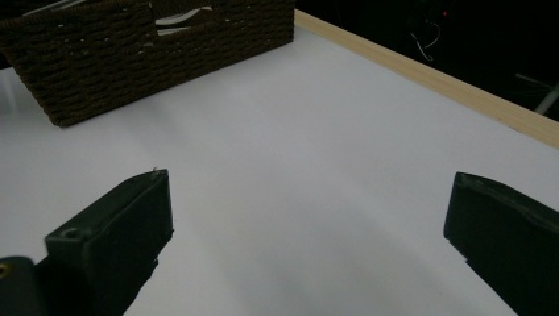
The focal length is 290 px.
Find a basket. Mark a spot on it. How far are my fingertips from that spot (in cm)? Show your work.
Where the fingertips would meet: at (301, 174), depth: about 11.2 cm
Basket: at (152, 53), depth: about 36.4 cm
Forward = object depth - fingertip depth = 36.4 - 11.2 = 25.2 cm
Right of the fingertips: about -17.0 cm
Down from the fingertips: about -14.0 cm
Straight-line distance = sqrt(forward^2 + right^2 + down^2) = sqrt(25.2^2 + (-17.0)^2 + (-14.0)^2) = 33.5 cm
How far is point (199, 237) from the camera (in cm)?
25.1
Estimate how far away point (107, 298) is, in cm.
6.2
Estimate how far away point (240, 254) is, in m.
0.24
